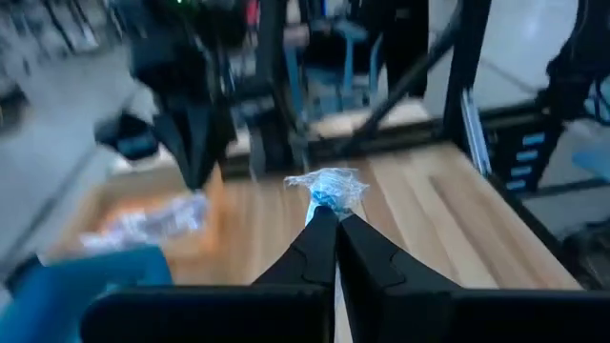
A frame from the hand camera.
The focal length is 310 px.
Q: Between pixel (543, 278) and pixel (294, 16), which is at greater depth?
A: Pixel (294, 16) is the more distant one.
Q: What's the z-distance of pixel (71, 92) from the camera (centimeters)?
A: Pixel (71, 92) sits about 384.8 cm away.
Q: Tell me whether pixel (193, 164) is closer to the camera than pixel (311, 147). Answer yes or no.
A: yes
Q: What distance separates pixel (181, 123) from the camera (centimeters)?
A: That's 30.3 cm.
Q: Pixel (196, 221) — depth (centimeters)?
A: 52.4 cm from the camera.
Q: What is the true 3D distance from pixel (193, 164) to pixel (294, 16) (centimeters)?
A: I get 170.6 cm.
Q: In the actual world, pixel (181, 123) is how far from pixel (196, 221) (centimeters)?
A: Approximately 26.5 cm.
